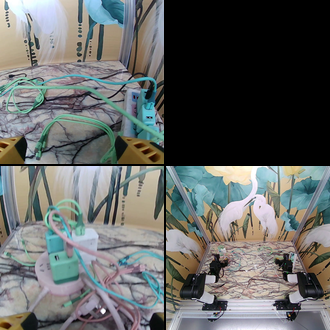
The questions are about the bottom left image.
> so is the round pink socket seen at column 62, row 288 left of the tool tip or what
Yes.
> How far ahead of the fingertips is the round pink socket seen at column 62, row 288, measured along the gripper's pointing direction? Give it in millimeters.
98
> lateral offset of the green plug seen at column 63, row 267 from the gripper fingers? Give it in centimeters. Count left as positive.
+3.4
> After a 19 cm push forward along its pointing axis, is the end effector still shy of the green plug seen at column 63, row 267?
No.
